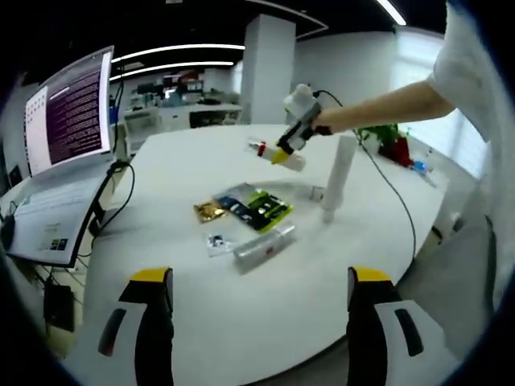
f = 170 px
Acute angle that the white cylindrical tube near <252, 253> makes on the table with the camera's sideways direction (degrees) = 39
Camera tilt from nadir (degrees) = 57
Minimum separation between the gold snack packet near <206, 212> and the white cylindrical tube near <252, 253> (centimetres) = 11.0
